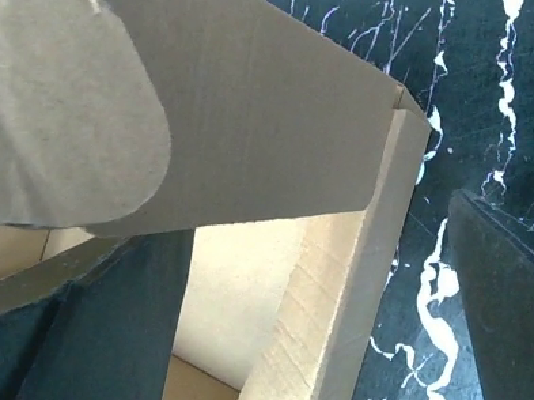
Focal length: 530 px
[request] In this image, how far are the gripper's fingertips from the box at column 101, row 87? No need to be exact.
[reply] 9 cm
